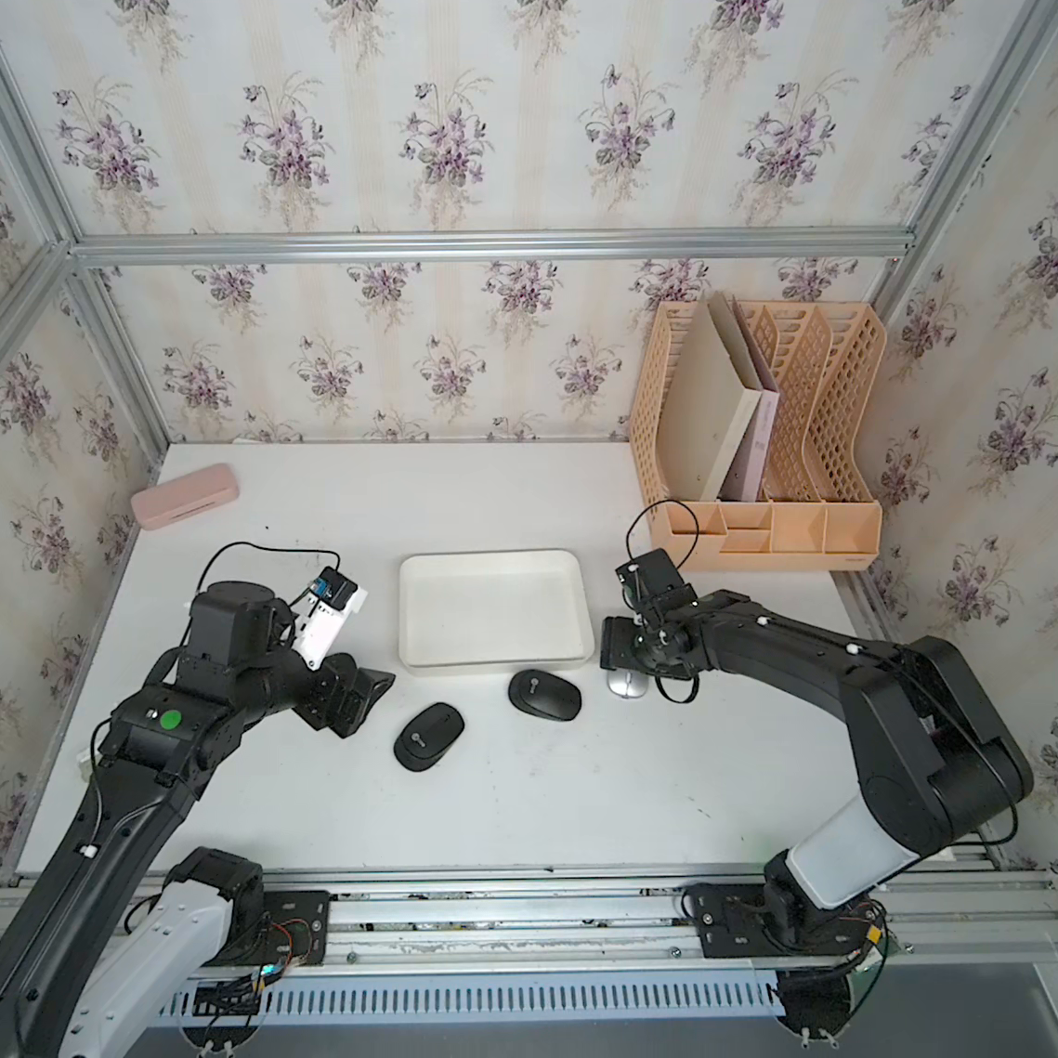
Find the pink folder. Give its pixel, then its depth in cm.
(746, 481), 100.2 cm
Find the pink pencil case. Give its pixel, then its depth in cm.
(170, 500), 111.5 cm
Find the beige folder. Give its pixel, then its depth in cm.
(710, 388), 100.3 cm
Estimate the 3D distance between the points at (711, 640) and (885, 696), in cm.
18.8
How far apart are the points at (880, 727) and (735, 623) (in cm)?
17.9
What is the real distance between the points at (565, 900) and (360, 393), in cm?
82.5
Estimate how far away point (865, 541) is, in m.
1.058
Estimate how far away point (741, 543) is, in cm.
103.2
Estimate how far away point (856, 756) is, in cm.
48.7
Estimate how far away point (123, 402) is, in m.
1.141
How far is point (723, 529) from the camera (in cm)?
99.8
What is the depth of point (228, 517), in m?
1.126
